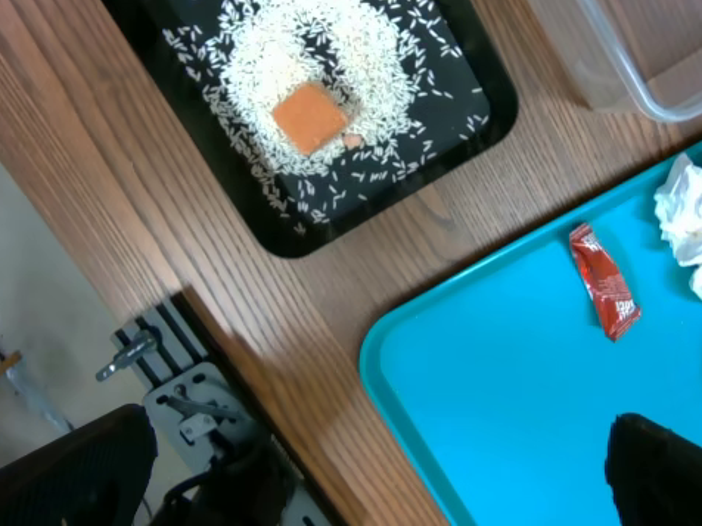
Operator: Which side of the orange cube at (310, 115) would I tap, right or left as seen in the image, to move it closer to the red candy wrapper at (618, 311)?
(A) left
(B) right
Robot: (A) left
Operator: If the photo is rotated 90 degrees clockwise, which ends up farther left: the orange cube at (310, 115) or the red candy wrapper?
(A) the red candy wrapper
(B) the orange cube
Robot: (A) the red candy wrapper
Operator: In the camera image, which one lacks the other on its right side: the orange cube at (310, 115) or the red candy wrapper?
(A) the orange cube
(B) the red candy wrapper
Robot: (B) the red candy wrapper
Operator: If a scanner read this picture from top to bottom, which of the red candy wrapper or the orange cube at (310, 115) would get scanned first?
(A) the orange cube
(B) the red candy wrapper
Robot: (A) the orange cube
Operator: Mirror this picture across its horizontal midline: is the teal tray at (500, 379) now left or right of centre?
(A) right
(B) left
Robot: (A) right
